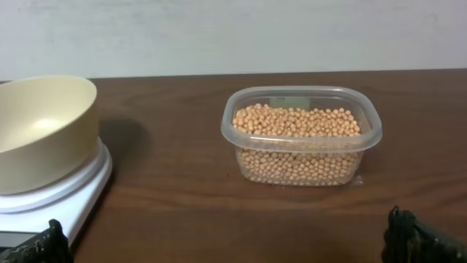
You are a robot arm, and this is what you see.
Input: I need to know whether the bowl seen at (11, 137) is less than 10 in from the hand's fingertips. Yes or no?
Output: No
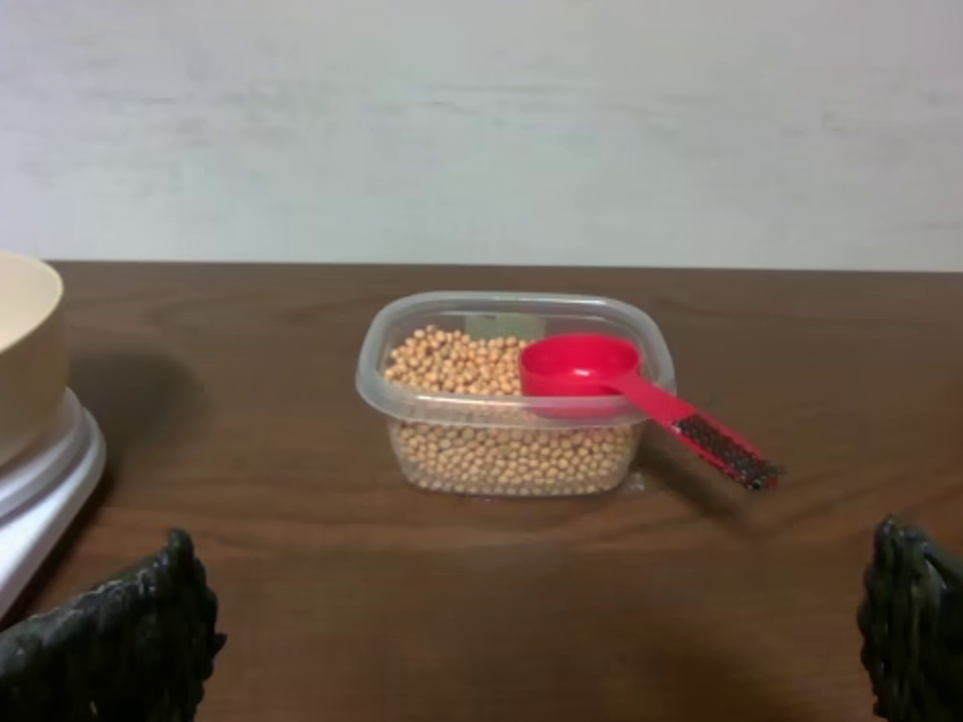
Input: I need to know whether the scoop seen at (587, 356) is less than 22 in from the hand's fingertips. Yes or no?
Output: Yes
